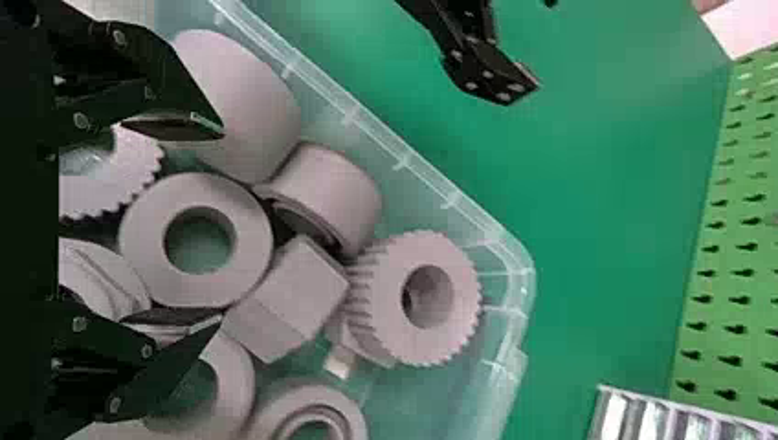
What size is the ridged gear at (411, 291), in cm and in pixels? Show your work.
Actual size ~ 9.8 cm
Opposite edges: (411, 233), (411, 363)
Apparent size = 363 - 233 = 130 px
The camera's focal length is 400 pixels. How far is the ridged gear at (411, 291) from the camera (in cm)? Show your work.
Depth = focal length * actual size / apparent size = 400 * 9.8 / 130 = 30.2 cm
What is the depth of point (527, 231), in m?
0.526
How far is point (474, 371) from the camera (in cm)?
30.2
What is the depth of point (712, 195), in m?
0.741
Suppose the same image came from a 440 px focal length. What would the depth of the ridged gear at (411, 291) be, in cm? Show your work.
Depth = focal length * actual size / apparent size = 440 * 9.8 / 130 = 33.2 cm
